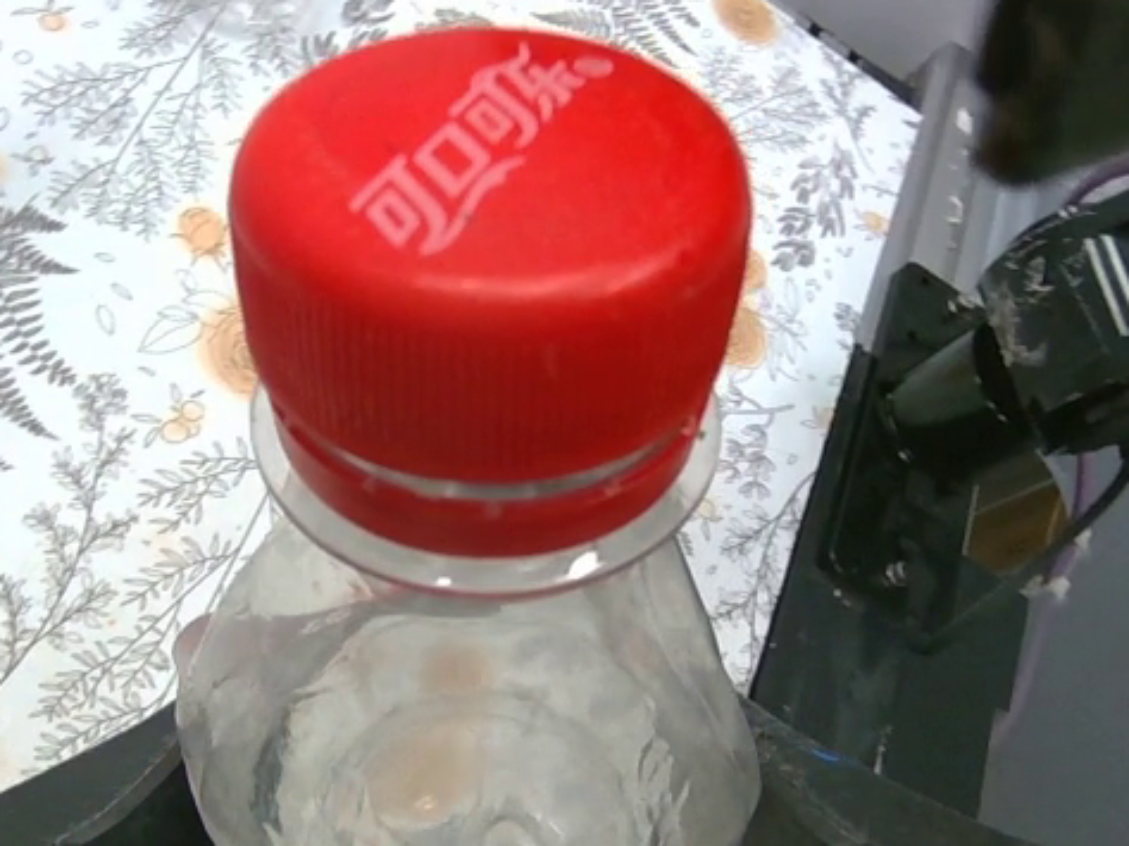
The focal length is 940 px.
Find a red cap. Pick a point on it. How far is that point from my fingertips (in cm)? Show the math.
Where the fingertips would meet: pixel (472, 677), depth ≈ 14.9 cm
Red cap: pixel (491, 222), depth ≈ 4.6 cm
Ahead = object depth − fingertip depth = 4.6 − 14.9 = -10.3 cm
Right of the fingertips ≈ 0.2 cm
Down from the fingertips ≈ -3.5 cm
Straight-line distance = √(ahead² + right² + down²) = √((-10.3)² + 0.2² + (-3.5)²) = 10.9 cm
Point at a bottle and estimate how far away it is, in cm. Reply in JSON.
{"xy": [470, 747], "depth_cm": 7.6}
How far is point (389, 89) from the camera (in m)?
0.051
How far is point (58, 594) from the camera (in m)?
0.303
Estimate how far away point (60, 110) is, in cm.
35.7
